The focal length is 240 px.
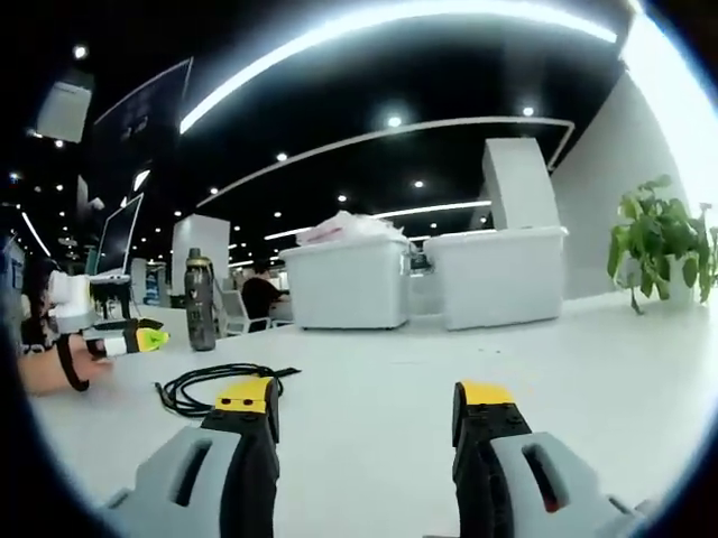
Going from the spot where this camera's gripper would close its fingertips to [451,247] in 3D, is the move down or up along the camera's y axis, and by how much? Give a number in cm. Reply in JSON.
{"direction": "up", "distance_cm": 11.0}

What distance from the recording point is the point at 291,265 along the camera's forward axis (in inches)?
29.73

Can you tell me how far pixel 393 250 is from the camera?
0.66 metres

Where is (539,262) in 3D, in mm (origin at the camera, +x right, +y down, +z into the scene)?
(413, -17, 481)

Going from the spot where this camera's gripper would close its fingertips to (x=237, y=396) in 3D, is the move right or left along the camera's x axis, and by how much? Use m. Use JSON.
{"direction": "left", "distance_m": 0.069}

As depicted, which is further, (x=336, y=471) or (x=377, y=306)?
(x=377, y=306)

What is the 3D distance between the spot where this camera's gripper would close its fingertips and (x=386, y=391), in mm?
164

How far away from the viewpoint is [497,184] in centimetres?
233.8

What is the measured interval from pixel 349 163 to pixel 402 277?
3.33 m

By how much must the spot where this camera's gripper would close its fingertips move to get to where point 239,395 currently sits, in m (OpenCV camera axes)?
(-0.068, -0.001, -0.047)

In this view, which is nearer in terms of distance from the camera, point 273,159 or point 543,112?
point 543,112

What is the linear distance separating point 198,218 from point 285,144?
258.1cm

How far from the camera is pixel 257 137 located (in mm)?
2598

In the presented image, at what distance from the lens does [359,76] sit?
1868mm

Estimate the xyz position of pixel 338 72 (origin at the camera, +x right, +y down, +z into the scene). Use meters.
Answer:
(-0.339, -2.027, 1.791)

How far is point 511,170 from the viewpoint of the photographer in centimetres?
224.3

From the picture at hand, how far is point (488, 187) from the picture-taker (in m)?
2.85

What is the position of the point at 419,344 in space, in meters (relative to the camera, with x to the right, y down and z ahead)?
(0.102, 0.161, 0.486)

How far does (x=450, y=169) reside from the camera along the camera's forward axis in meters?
3.71

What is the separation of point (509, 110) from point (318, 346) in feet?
10.54

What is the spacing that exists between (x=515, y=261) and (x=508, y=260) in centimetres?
1.8

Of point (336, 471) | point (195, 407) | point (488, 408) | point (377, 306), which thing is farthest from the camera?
point (377, 306)

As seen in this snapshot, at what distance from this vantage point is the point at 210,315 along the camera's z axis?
45.9cm

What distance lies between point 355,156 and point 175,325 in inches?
128.08

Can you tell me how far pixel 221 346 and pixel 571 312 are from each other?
3.216ft

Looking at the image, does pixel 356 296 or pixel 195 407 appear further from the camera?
pixel 356 296

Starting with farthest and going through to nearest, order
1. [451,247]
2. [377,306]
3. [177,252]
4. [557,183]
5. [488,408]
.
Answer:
[177,252]
[557,183]
[377,306]
[451,247]
[488,408]
